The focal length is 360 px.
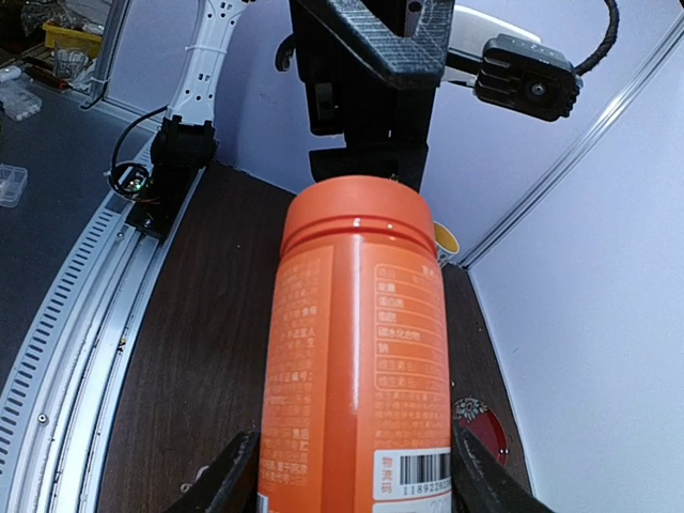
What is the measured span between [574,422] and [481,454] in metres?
0.689

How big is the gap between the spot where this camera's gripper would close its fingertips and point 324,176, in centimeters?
13.7

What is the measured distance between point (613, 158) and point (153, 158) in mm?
926

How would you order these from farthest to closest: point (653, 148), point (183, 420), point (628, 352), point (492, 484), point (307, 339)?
point (653, 148) > point (628, 352) > point (183, 420) > point (307, 339) > point (492, 484)

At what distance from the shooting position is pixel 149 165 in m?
0.560

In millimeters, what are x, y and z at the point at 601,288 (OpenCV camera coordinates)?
(522, 70, 617)

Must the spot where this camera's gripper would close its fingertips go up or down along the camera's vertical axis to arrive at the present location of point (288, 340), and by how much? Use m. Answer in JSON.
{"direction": "up", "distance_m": 0.034}

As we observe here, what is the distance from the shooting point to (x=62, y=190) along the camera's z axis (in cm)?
42.3

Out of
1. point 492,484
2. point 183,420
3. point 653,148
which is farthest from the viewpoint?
point 653,148

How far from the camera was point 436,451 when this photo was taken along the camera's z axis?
0.073 meters

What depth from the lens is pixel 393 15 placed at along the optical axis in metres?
0.142

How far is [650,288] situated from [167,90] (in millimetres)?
1018

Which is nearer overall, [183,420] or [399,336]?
[399,336]

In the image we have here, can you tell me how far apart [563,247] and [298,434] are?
838 millimetres

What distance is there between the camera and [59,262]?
36.2cm

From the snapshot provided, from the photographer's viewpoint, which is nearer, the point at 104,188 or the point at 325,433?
the point at 325,433

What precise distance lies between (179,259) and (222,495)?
0.476m

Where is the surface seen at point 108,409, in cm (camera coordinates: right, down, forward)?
(-25.3, 16.5, 30.2)

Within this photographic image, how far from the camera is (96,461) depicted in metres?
0.260

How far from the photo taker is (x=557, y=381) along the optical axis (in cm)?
62.8

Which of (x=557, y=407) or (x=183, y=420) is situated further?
(x=557, y=407)

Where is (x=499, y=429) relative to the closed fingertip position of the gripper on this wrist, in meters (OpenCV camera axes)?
(0.279, 0.268, 0.483)

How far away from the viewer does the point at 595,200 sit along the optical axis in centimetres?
69.0

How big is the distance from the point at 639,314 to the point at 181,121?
83.4 centimetres

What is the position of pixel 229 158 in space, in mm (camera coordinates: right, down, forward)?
(-256, -207, 743)

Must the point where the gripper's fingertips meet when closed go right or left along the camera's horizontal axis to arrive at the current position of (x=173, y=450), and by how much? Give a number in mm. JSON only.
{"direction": "left", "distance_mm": 186}

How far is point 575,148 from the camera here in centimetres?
75.7
